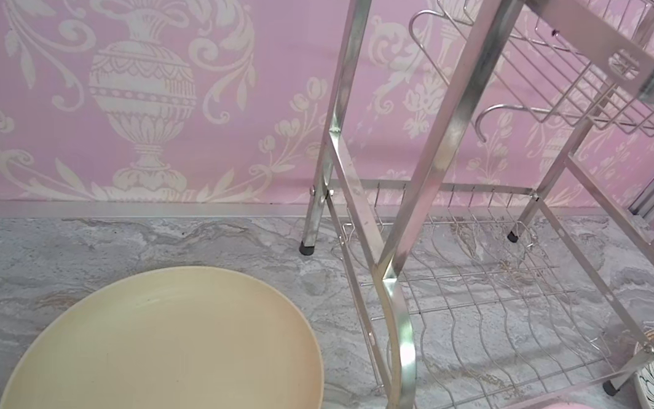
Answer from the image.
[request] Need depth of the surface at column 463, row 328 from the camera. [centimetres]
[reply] About 44.0 cm
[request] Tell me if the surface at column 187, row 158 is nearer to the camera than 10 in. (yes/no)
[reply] No
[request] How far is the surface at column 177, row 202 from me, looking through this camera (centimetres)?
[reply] About 51.5 cm
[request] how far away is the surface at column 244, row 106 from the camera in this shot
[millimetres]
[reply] About 460 mm
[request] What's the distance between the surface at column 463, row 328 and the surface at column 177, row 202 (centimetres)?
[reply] About 34.6 cm
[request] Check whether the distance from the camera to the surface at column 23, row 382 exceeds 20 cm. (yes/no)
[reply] Yes
